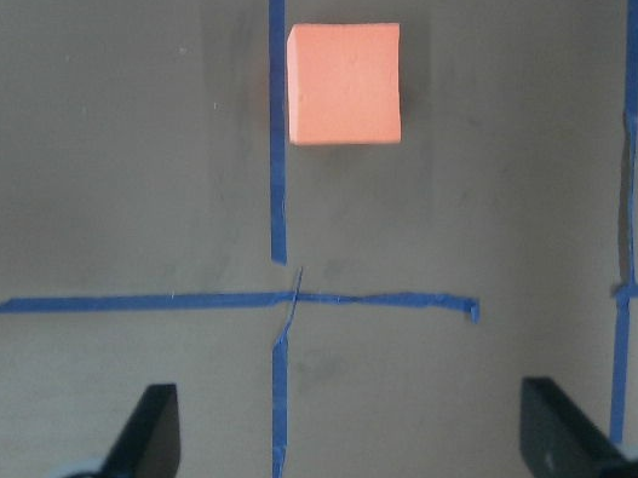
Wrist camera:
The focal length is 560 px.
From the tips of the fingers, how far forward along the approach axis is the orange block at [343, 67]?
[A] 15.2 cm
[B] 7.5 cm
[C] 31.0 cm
[A] 15.2 cm
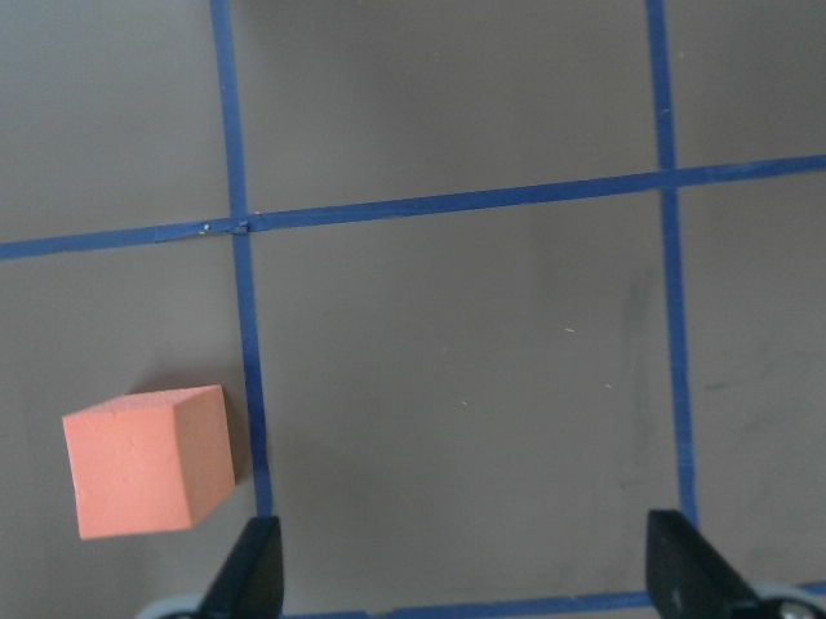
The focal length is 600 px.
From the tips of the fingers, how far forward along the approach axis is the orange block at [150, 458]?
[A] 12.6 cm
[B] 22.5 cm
[A] 12.6 cm
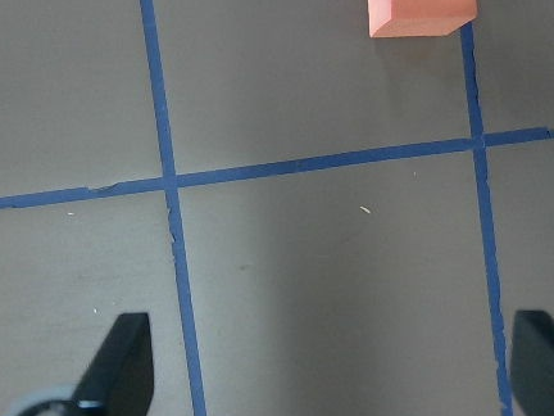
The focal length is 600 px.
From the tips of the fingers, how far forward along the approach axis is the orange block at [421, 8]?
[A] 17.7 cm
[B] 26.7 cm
[B] 26.7 cm
